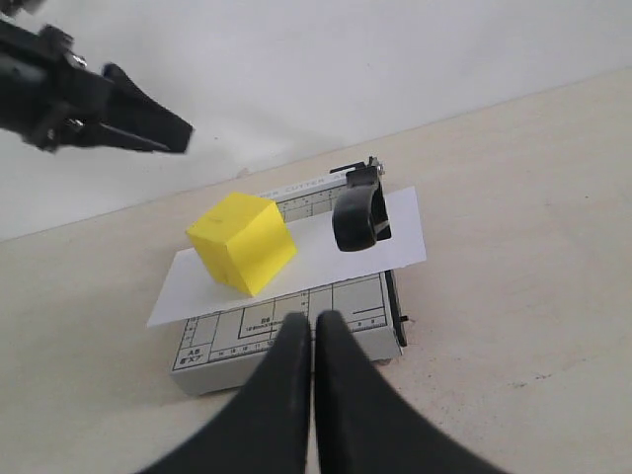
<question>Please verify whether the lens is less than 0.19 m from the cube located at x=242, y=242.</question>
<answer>no</answer>
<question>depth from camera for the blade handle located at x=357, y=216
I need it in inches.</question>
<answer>roughly 8.6 in</answer>
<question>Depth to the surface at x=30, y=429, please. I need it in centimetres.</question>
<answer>roughly 43.4 cm</answer>
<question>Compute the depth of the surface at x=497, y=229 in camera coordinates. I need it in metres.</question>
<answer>roughly 0.439 m</answer>
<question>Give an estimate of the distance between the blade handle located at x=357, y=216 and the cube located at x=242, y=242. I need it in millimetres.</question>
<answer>roughly 193 mm</answer>
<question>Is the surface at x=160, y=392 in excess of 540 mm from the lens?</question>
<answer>no</answer>
